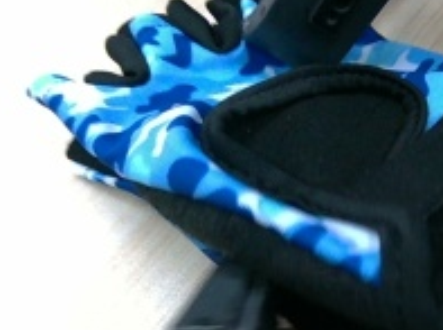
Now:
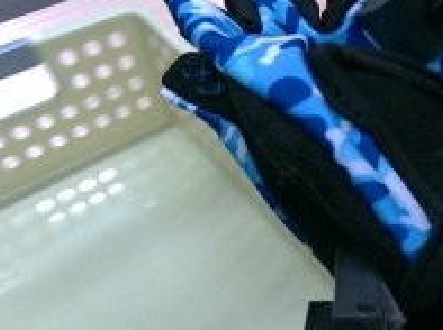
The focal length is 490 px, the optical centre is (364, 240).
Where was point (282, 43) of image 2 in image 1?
moved
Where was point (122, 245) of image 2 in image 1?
out of view
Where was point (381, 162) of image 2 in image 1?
moved
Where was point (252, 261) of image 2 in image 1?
out of view
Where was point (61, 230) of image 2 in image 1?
out of view
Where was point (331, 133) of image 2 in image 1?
moved
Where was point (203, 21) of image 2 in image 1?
moved
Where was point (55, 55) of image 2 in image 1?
out of view
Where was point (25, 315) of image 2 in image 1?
out of view
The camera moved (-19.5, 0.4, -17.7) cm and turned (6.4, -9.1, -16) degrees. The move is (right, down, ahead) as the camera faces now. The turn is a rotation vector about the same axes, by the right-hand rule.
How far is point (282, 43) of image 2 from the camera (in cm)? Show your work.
In image 1: it moved, so can't triangulate
Depth: about 8.7 cm
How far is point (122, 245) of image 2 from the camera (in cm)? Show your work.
In image 1: out of view, so can't triangulate
Depth: about 29.5 cm
